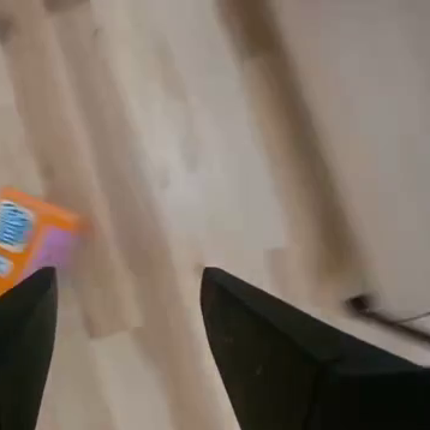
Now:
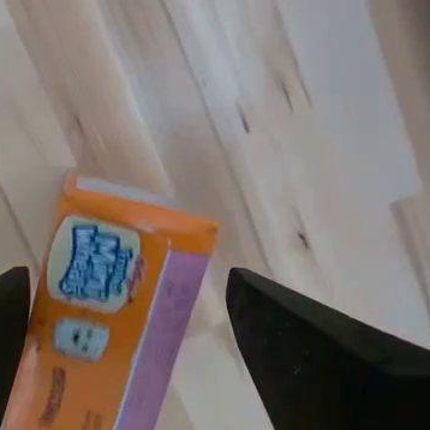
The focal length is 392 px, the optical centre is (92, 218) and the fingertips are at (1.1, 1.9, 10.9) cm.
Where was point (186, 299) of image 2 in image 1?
[62, 256]
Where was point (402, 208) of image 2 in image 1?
[274, 253]
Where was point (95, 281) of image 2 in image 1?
[9, 234]
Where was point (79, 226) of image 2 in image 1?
[6, 205]
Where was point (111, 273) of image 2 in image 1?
[18, 231]
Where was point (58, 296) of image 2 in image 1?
out of view
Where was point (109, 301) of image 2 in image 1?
[15, 246]
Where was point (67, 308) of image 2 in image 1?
out of view
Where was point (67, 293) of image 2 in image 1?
out of view
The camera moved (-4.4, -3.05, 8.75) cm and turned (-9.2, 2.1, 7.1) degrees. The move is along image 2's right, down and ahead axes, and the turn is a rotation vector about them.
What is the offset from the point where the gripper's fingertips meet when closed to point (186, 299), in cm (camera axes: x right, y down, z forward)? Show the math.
In image 1: (62, 256)
Lens distortion: small
Without the rotation = (62, 256) rotated by (9.2, -2.1, -7.1) degrees = (49, 197)
Shift in x = 49 - 186 = -137 px
Pixels from centre = 49 - 92 = -43 px
Depth = (focal length * move right - pixels from centre * move ahead) / shift = (392 * (-4.4) - (-43) * 8.75) / (-137) = (-1724.8 - (-376.25)) / (-137) = -1348.55 / (-137) = 9.8 cm
Right of the camera = (x - centre x) * depth / focal length = (186 - 92) * 9.8 / 392 = 2.4 cm
Down from the camera = (y - centre y) * depth / focal length = (299 - 218) * 9.8 / 392 = 2.0 cm
From the fingertips = (right, down, depth) - fingertips = (2.4, 2.0, 9.8) - (1.1, 1.9, 10.9) = (1.3, 0.1, -1.1) cm
Would the fingertips close on that exact spot? yes
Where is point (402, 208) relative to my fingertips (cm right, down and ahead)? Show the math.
In image 1: (274, 253)
Lens distortion: small
Without the rotation = (274, 253) rotated by (9.2, -2.1, -7.1) degrees = (256, 168)
Shift in x = 256 - 402 = -146 px
Pixels from centre = 256 - 92 = 164 px
Depth = (focal length * move right - pixels from centre * move ahead) / shift = (392 * (-4.4) - 164 * 8.75) / (-146) = (-1724.8 - 1435) / (-146) = -3159.8 / (-146) = 21.6 cm
Right of the camera ≈ 17.3 cm
Down from the camera ≈ -0.6 cm
From the fingertips = (right, down, depth) - fingertips = (17.3, -0.6, 21.6) - (1.1, 1.9, 10.9) = (16.2, -2.5, 10.7) cm
Would the fingertips close on that exact spot? no
